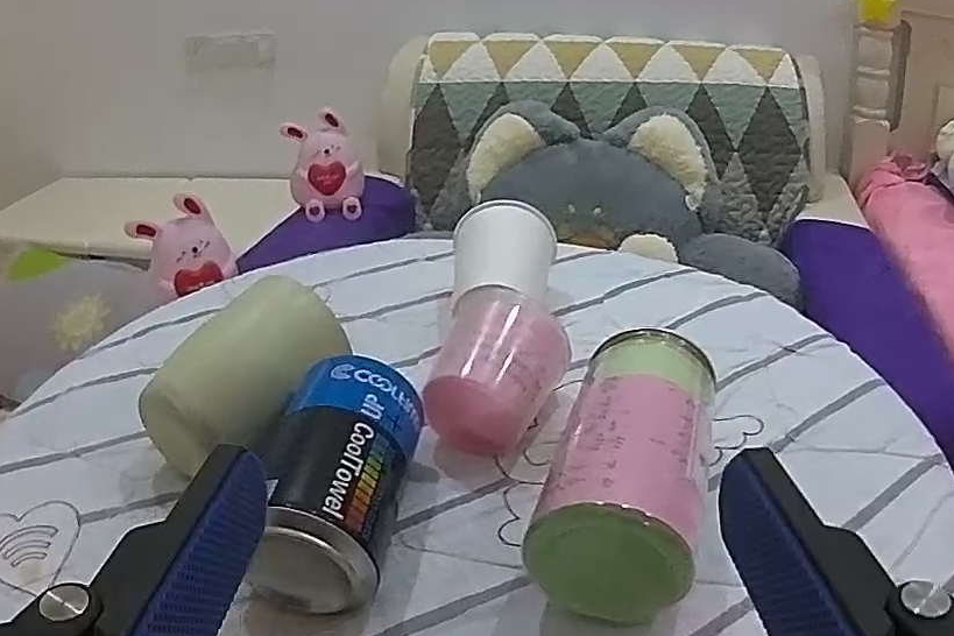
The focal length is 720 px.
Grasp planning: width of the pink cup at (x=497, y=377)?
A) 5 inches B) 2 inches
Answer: B)
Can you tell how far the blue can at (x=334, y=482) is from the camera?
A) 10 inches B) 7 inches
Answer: A)
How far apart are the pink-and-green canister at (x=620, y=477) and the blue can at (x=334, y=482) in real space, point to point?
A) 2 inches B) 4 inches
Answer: B)
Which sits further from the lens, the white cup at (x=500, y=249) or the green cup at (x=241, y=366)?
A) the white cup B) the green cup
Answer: A)
